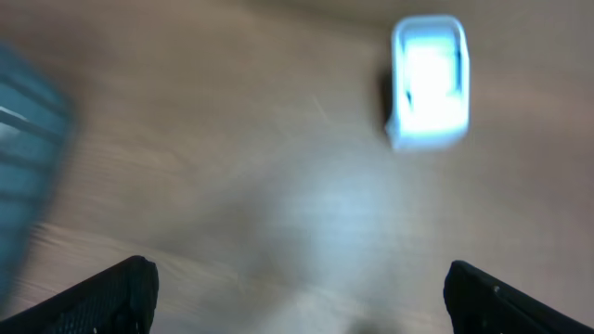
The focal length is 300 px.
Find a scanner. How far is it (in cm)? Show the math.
Position in the image: (429, 83)
Edges: (392, 83), (470, 83)
Apparent size = 470 - 392 = 78 px
Real size ≈ 9.6 cm
Distance = focal length * real size / apparent size = 300 * 9.6 / 78 = 36.9 cm
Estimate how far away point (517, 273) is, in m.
0.39
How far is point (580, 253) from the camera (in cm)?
39.7
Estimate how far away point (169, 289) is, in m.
0.37
